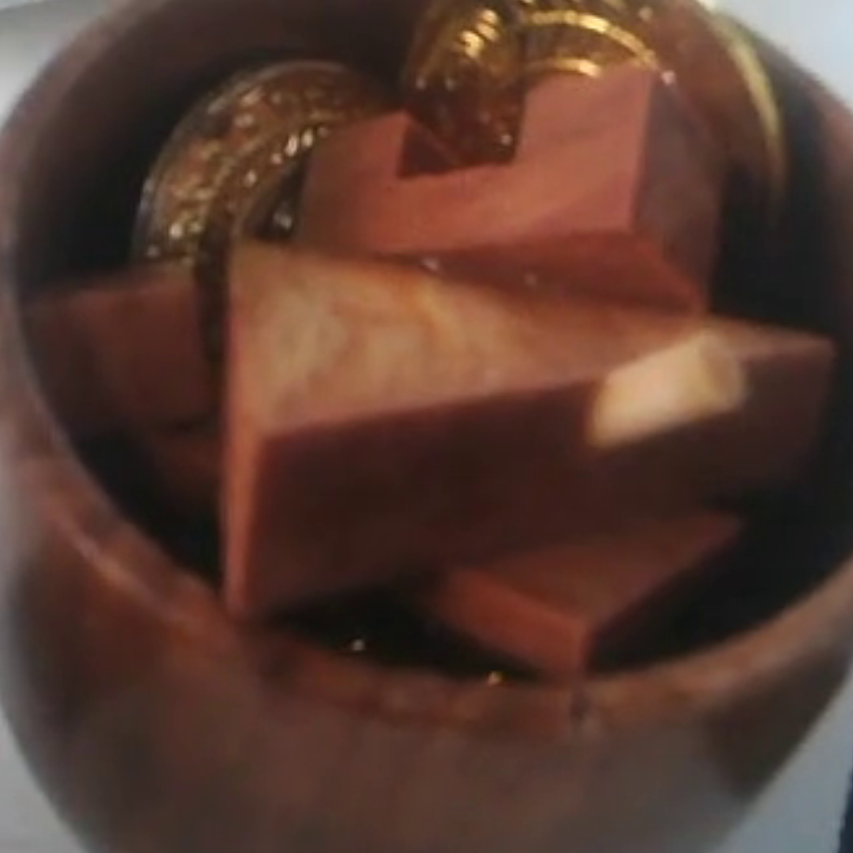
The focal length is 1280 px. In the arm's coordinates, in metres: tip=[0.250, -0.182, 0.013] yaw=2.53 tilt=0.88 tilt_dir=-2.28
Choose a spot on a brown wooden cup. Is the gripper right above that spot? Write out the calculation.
Brown wooden cup: pixel (456, 643)
Spot straight below the gripper: (340, 767)
Error right in the image ~ 0.000 m
Error up in the image ~ -0.005 m (measured parallel to the ground, though from here the point appears above the landing spot)
Image right, in the arm's axes = (cos(yaw), sin(yaw)) = (cos(2.53), sin(2.53)) = (-0.819, 0.574)
Image up, in the arm's axes = (-sin(yaw), cos(yaw)) = (-0.574, -0.819)
Move = error right * image right + error up * image up = 0.000 * (-0.819, 0.574) + (-0.005) * (-0.574, -0.819) = (0.003, 0.004) m
Target = tip + move = (0.250, -0.182) + (0.003, 0.004) = (0.253, -0.178) m
Length of the move = sqrt(0.003**2 + 0.004**2) = 0.005 m
Lined up (within 0.02 m)? 0.005 < 0.02, so yes
